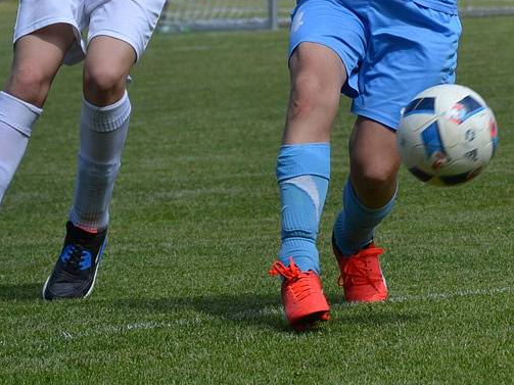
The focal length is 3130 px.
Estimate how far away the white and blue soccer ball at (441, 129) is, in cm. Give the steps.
Opposite edges: (447, 84), (447, 186)
Real size: about 26.5 cm
Size in the image = 186 - 84 = 102 px
Depth = focal length * real size / size in the image = 3130 * 26.5 / 102 = 813.2 cm
